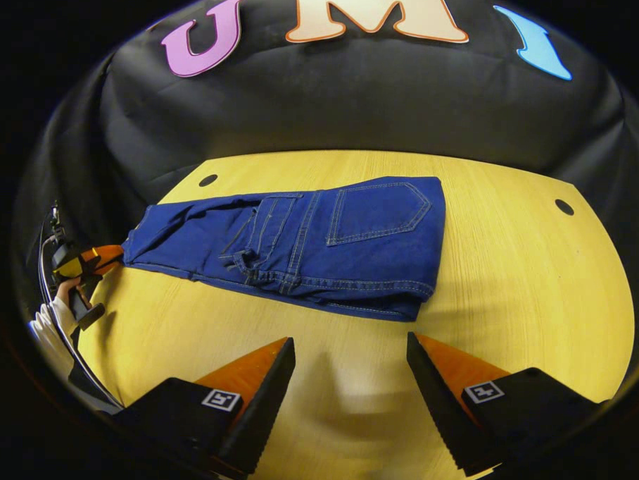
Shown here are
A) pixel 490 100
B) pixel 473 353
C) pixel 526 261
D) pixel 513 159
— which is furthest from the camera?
pixel 513 159

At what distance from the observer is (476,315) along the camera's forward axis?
0.639 ft

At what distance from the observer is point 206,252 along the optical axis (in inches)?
12.91

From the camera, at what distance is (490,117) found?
0.308 metres

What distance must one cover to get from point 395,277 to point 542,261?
252 mm

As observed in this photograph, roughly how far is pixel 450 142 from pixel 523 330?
0.452m

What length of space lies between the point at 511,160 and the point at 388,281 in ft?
1.655

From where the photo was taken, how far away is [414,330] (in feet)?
0.670

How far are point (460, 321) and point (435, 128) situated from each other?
0.438 meters

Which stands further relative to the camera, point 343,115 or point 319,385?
point 343,115

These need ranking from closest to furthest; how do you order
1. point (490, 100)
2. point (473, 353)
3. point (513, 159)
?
point (473, 353) → point (490, 100) → point (513, 159)

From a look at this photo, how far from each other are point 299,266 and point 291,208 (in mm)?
114

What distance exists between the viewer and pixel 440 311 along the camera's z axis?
21.2 centimetres

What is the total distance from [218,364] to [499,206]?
1.664 feet

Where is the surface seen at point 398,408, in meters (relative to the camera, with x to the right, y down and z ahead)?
(0.067, 0.182, 0.147)

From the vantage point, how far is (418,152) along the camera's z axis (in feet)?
1.508

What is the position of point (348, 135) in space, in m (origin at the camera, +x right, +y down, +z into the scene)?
(0.059, -0.280, 0.478)

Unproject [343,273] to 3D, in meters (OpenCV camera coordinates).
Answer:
(0.025, 0.040, 0.229)

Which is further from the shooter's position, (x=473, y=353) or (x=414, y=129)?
(x=414, y=129)

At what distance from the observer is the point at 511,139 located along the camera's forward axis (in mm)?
324

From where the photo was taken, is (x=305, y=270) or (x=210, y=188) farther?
(x=210, y=188)

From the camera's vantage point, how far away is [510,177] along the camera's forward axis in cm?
35.4

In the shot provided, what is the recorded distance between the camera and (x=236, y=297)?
279mm
